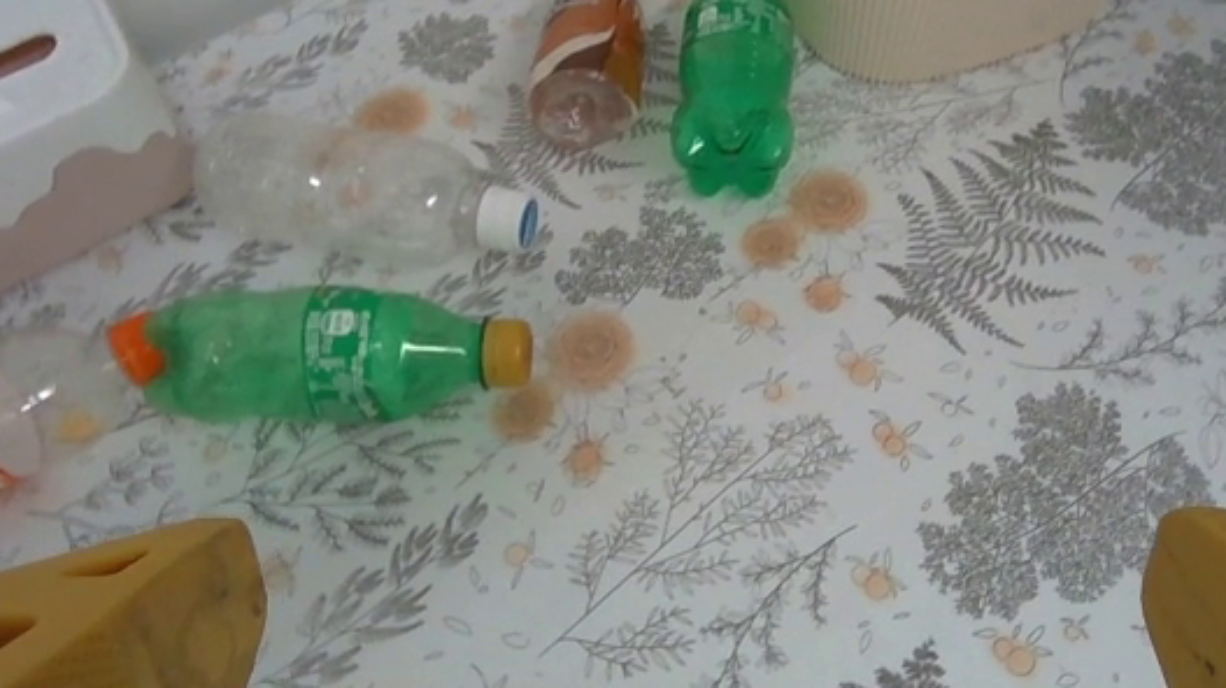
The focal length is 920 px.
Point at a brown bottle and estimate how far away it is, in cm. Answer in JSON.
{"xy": [592, 49], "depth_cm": 46.2}
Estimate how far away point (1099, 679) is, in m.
0.350
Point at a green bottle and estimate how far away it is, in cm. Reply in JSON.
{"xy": [731, 124], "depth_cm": 44.7}
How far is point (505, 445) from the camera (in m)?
0.410
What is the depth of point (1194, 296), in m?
0.445
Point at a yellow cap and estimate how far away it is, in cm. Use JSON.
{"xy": [510, 335], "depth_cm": 39.3}
